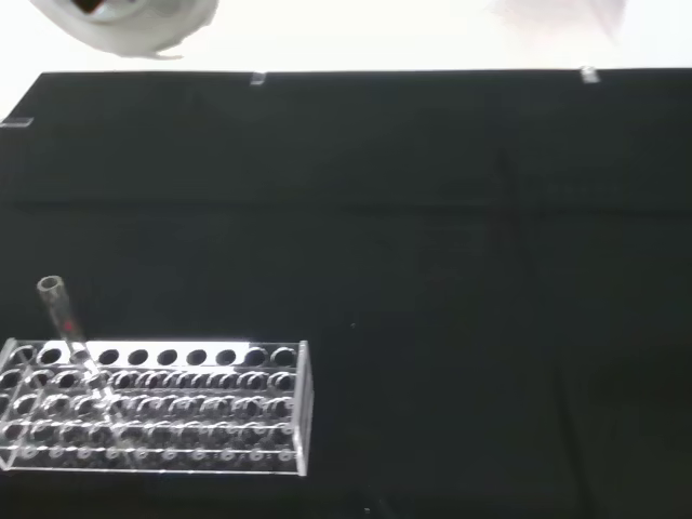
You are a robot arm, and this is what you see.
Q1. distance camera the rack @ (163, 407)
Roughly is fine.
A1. ~55 cm.

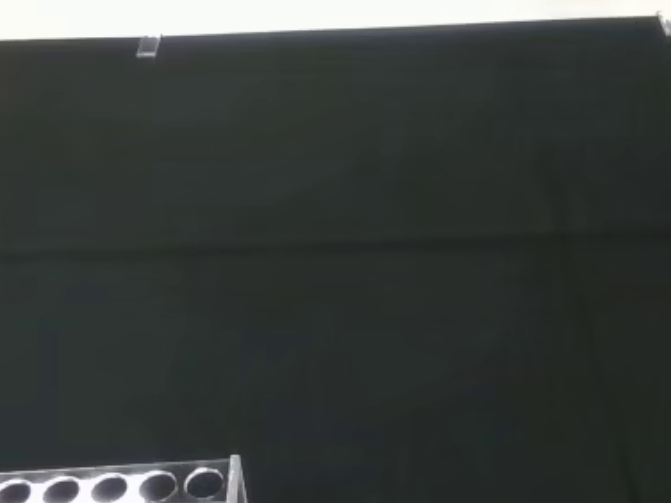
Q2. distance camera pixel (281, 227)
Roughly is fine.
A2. ~83 cm.

